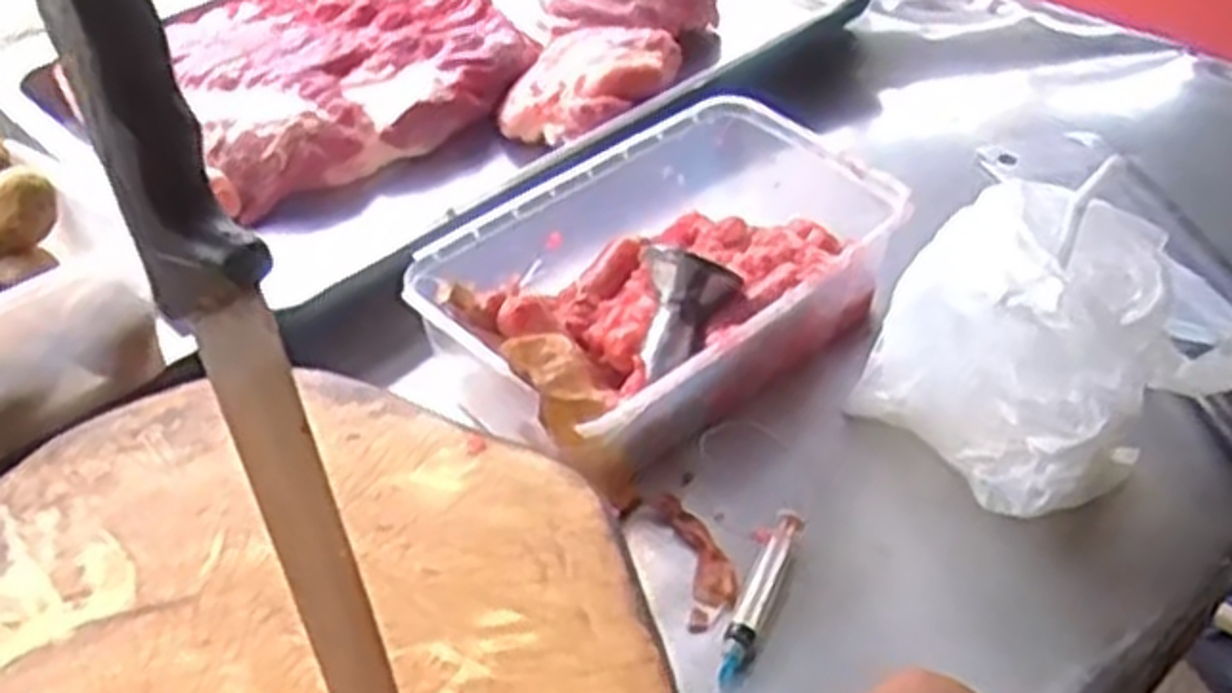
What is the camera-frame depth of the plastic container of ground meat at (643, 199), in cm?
71.1
